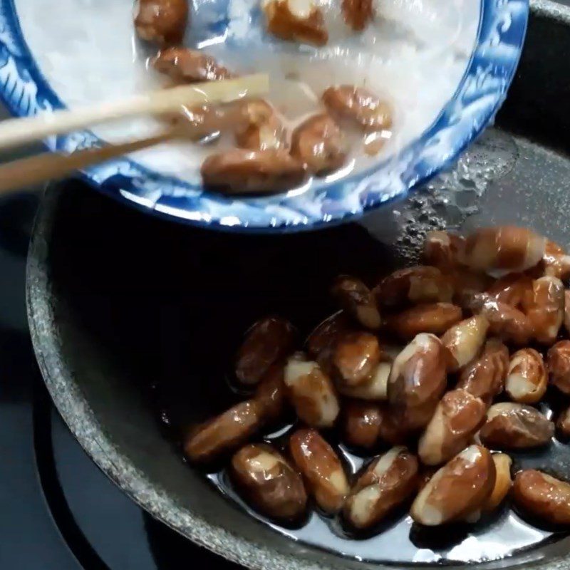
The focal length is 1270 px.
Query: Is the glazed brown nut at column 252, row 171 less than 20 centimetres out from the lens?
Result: No
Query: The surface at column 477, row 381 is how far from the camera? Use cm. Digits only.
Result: 30
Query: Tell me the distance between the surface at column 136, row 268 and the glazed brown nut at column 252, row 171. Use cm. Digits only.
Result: 5
